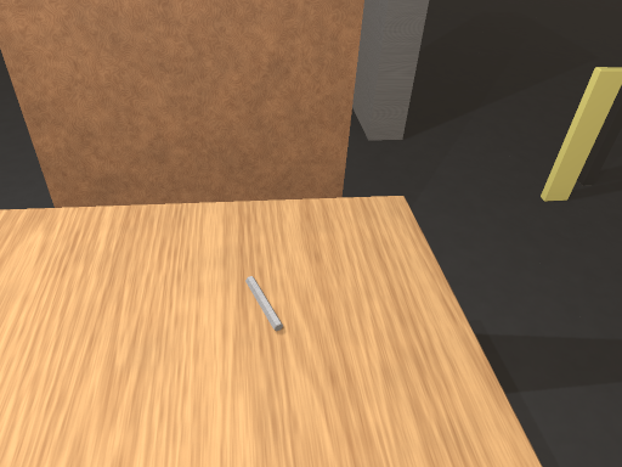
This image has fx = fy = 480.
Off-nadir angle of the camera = 51°
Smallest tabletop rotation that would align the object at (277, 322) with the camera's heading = 30°
